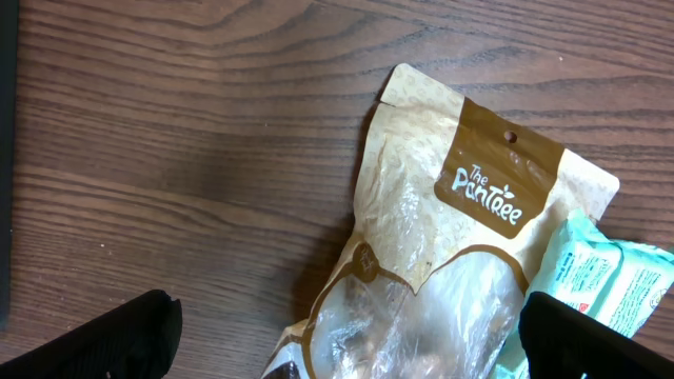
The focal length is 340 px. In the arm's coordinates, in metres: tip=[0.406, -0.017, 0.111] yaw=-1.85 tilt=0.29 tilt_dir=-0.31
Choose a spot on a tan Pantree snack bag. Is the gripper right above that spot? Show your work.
Tan Pantree snack bag: at (471, 185)
Where the gripper would land: (335, 213)
Error right in the image ≈ 0.072 m
Error up in the image ≈ 0.022 m
Image right, in the arm's axes = (cos(yaw), sin(yaw)) = (cos(-1.85), sin(-1.85)) = (-0.276, -0.961)
Image up, in the arm's axes = (-sin(yaw), cos(yaw)) = (0.961, -0.276)
Move = error right * image right + error up * image up = 0.072 * (-0.276, -0.961) + 0.022 * (0.961, -0.276) = (0.001, -0.075) m
Goal = tip + move = (0.406, -0.017) + (0.001, -0.075) = (0.407, -0.092) m
Distance to move = sqrt(0.001^2 + (-0.075)^2) = 0.075 m
Lined up (within 0.02 m)? 0.075 >= 0.02, so no
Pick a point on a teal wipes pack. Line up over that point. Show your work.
Teal wipes pack: at (605, 275)
Where the gripper would land: (335, 213)
Error right in the image ≈ 0.144 m
Error up in the image ≈ -0.024 m
Image right, in the arm's axes = (cos(yaw), sin(yaw)) = (cos(-1.85), sin(-1.85)) = (-0.276, -0.961)
Image up, in the arm's axes = (-sin(yaw), cos(yaw)) = (0.961, -0.276)
Move = error right * image right + error up * image up = 0.144 * (-0.276, -0.961) + (-0.024) * (0.961, -0.276) = (-0.063, -0.132) m
Goal = tip + move = (0.406, -0.017) + (-0.063, -0.132) = (0.343, -0.149) m
Distance to move = sqrt((-0.063)^2 + (-0.132)^2) = 0.146 m
Already lined up (within 0.02 m)? 0.146 >= 0.02, so no
